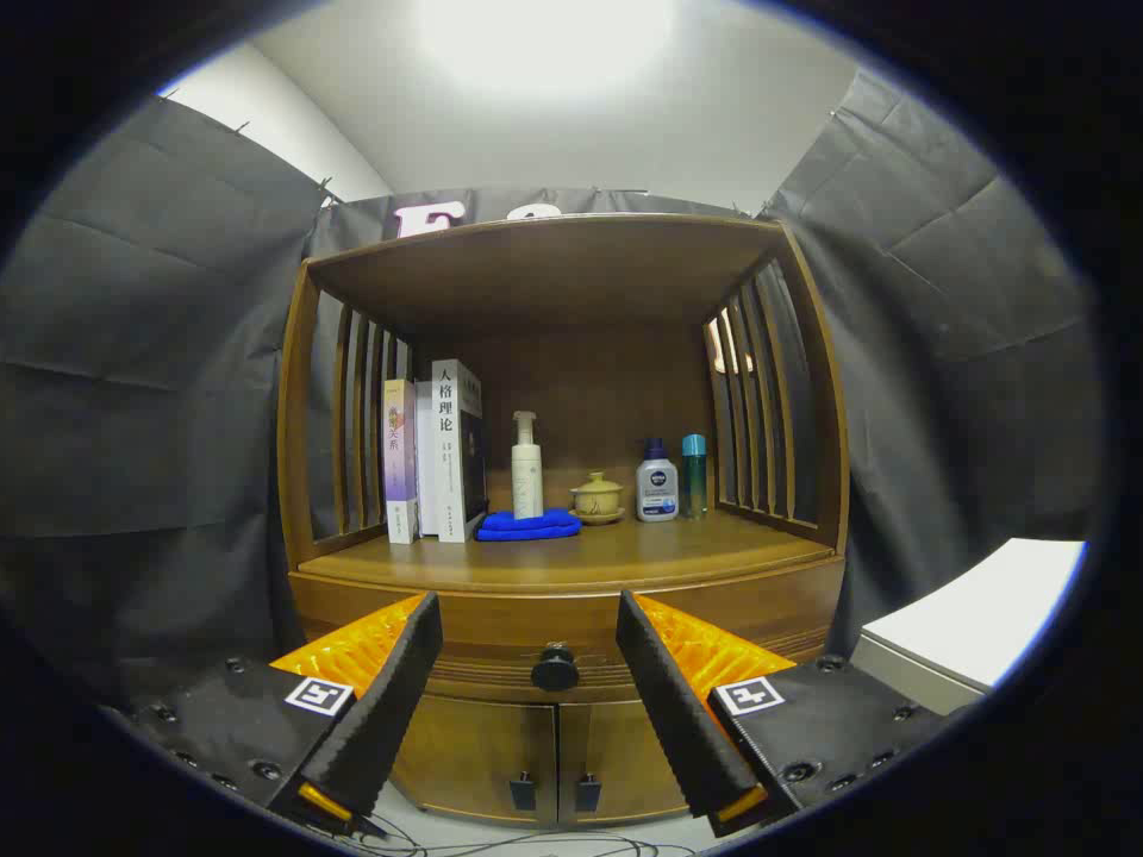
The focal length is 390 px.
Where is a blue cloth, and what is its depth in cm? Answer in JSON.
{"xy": [506, 527], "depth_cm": 47.8}
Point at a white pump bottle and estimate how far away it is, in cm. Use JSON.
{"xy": [526, 454], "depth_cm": 55.4}
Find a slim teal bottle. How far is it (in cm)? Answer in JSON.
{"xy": [691, 498], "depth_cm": 54.7}
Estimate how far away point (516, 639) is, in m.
0.281
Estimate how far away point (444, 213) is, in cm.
111.2
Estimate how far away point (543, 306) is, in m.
0.545
